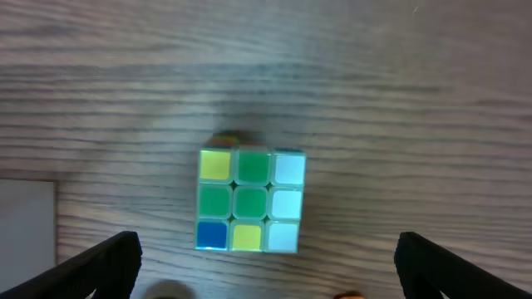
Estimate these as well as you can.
if the hand moves 7 centimetres straight ahead, does it still fall short of the cube near x=281, y=236
Answer: No.
In which direction and by how much should the end effector translate sideways to align with the cube near x=281, y=236? A rough figure will do. Say it as you would aloud.
Answer: One centimetre right.
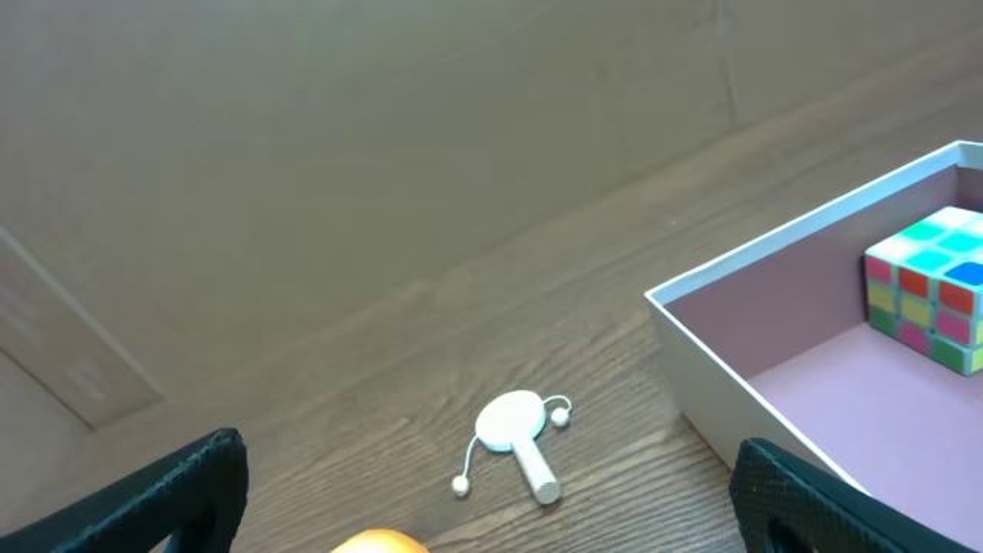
if the hand moves 20 centimetres straight ahead, does it still fall short of the cube
Answer: No.
In which direction and by how much should the end effector translate sideways to align with the cube? A rough figure will do. Say it as you would aloud.
Answer: Twenty-two centimetres right.
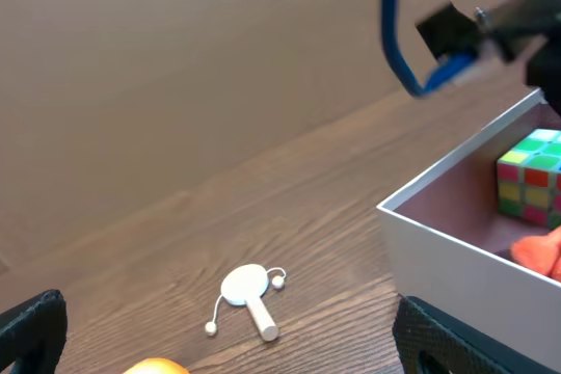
if the hand moves 8 centimetres straight ahead, does it still fall short of the cube
Answer: Yes.
In which direction and by how much should the end effector translate sideways to align with the cube? A rough figure will do. Say it as you would aloud.
Answer: Twenty-three centimetres right.
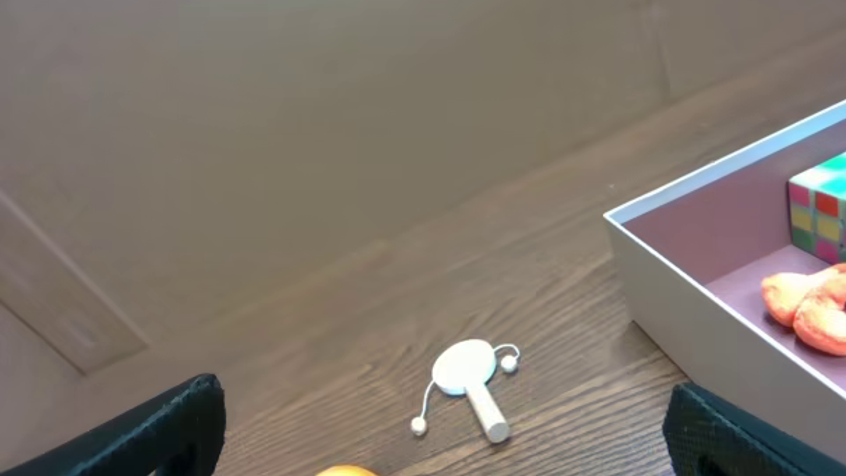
if the hand moves 30 centimetres straight ahead, does it still fall short of the cube near x=842, y=189
Answer: No.
In which direction and by how much should the end effector translate sideways to align with the cube near x=842, y=189? A rough figure will do. Say it as you would aloud.
Answer: Twenty-four centimetres right.
